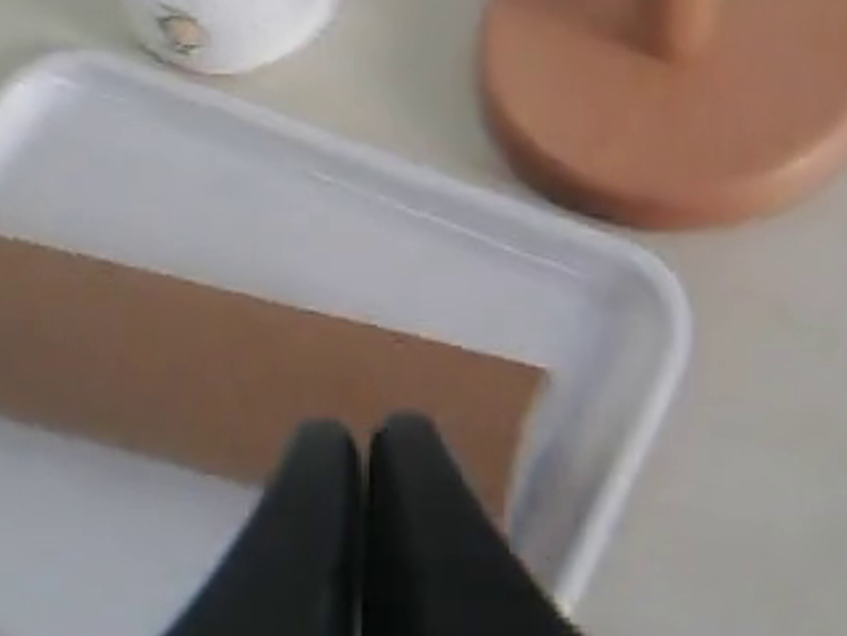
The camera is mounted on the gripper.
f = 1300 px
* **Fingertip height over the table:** 24.1 cm.
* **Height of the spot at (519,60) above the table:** 2.0 cm.
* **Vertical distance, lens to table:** 35.6 cm.
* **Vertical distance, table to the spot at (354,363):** 5.0 cm.
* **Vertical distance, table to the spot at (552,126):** 2.0 cm.
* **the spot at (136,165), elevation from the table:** 0.0 cm.
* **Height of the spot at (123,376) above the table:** 4.7 cm.
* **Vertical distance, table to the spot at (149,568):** 0.0 cm.
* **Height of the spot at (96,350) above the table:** 4.9 cm.
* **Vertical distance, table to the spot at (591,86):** 2.0 cm.
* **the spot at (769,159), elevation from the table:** 1.9 cm.
